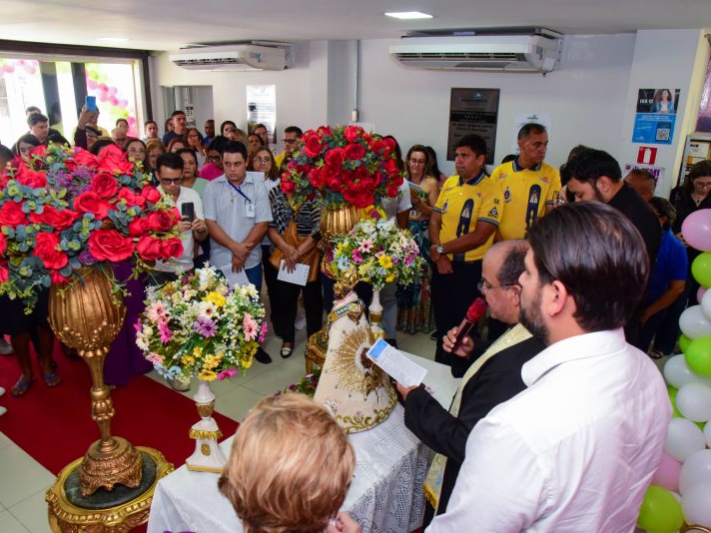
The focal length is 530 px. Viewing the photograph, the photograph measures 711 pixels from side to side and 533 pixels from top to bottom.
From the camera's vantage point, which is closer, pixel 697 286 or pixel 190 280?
pixel 190 280

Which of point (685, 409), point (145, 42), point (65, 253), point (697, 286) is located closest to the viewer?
point (65, 253)

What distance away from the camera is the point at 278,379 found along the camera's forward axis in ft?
12.1

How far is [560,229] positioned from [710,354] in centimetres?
185

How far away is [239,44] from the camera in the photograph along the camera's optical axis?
23.8 ft

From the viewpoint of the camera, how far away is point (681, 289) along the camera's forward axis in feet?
11.2

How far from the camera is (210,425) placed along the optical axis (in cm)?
183

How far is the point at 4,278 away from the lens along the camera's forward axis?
1.75 meters

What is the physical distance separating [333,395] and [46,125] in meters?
5.00

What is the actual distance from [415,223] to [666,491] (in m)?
2.46

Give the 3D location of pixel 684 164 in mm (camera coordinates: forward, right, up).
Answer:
(5228, 3286, 1022)

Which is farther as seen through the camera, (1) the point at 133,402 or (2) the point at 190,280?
(1) the point at 133,402

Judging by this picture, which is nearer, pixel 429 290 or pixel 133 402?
pixel 133 402

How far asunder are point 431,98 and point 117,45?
5.14 meters

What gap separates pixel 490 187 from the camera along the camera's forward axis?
138 inches

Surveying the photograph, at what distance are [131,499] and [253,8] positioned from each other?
148 inches

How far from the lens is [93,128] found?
6515 mm

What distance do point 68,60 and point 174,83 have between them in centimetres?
162

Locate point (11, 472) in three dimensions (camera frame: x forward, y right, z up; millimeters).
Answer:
(2742, -1767, -1059)

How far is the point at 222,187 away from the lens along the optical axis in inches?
138

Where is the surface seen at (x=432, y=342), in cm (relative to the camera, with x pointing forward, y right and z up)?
(436, 64, -63)

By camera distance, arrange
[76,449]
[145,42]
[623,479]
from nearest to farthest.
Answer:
[623,479] → [76,449] → [145,42]

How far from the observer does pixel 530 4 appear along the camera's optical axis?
375cm
